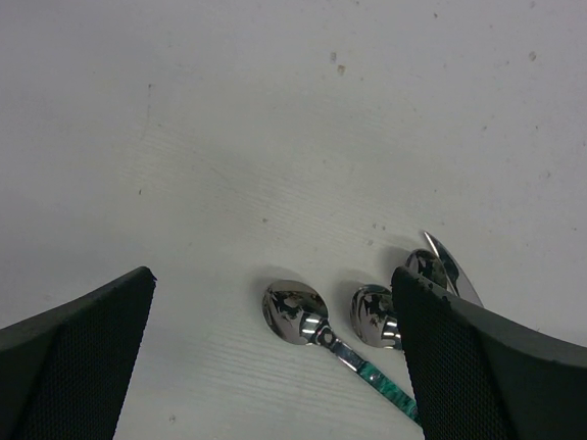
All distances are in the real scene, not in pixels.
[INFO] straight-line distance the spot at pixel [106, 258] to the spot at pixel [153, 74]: 13.4 centimetres
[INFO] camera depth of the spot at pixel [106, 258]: 26.9 centimetres
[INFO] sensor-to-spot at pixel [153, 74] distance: 28.2 centimetres
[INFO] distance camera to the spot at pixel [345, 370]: 30.4 centimetres
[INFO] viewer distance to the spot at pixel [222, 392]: 28.2 centimetres
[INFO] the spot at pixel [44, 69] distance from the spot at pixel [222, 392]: 25.4 centimetres
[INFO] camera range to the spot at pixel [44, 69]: 26.6 centimetres
